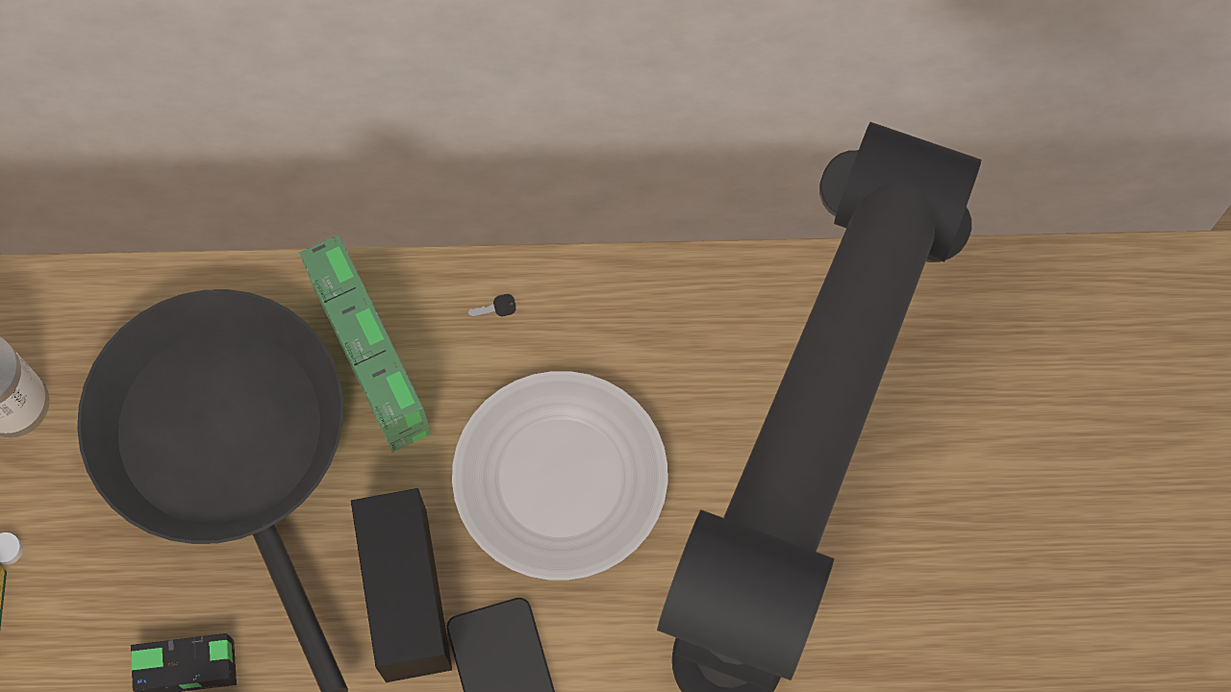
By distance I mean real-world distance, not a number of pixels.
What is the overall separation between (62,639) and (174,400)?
23.8cm

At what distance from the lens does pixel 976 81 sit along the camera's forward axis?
1999 mm

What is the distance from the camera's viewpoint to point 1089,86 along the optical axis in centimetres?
201.7

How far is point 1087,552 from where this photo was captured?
1798 mm

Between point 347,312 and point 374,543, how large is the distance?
213 mm

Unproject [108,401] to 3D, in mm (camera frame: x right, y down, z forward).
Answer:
(-465, 51, 1821)

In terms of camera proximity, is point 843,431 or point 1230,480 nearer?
point 843,431

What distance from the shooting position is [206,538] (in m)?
1.759

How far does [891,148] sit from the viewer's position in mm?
1347

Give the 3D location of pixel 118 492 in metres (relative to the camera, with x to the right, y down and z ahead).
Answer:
(-0.446, 0.132, 1.785)

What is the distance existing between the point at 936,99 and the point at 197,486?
0.837 m

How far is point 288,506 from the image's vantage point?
177.5cm

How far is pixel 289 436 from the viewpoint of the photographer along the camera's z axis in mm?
1827

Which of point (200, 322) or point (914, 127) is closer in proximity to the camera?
point (200, 322)

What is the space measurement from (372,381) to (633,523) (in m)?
0.267

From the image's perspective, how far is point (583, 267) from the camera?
188.4cm

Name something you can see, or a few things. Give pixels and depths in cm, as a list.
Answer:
- box (184, 664): 172.8 cm
- key (496, 307): 186.8 cm

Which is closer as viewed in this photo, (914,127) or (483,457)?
(483,457)
